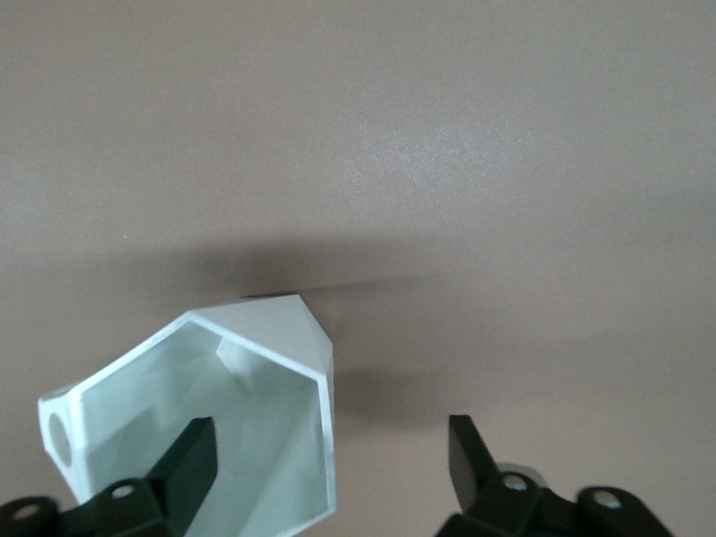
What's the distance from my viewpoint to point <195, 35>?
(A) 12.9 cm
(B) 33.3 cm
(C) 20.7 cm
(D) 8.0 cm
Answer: (C) 20.7 cm
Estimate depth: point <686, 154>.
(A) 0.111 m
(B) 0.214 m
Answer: (B) 0.214 m
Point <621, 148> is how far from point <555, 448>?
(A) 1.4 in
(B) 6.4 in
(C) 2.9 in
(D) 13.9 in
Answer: (B) 6.4 in
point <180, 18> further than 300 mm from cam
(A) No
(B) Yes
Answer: (A) No
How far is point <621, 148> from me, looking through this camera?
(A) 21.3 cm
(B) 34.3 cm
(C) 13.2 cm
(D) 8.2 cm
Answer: (A) 21.3 cm
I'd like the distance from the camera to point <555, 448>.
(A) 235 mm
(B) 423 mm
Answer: (A) 235 mm
